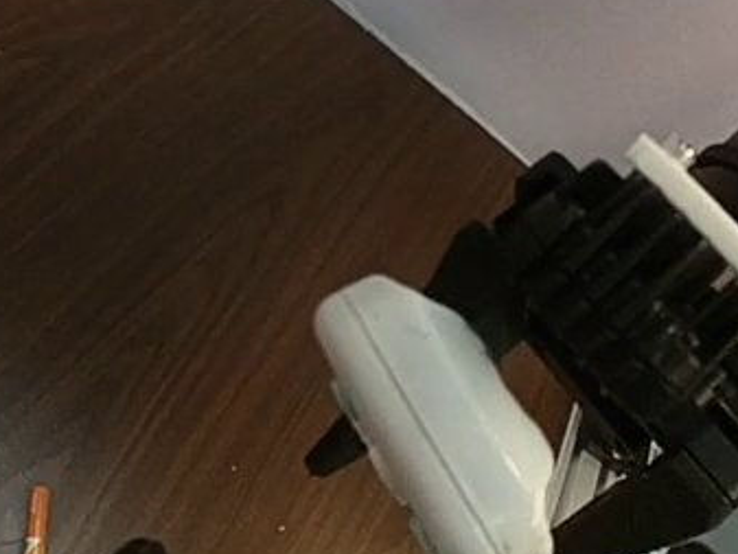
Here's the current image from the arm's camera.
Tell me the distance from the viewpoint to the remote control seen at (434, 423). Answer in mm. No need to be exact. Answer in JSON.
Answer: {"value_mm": 125}
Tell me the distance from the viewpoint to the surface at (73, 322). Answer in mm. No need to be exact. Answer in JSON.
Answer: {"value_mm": 388}
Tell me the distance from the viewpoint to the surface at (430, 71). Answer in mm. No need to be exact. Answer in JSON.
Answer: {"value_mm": 701}
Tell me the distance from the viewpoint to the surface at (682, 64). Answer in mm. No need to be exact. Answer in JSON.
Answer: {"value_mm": 623}
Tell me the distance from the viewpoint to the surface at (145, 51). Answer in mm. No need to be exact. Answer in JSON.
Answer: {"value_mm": 514}
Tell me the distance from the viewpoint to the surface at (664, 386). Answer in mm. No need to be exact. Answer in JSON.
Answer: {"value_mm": 146}
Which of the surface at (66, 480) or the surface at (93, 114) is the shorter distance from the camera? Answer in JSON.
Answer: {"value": "surface at (66, 480)"}
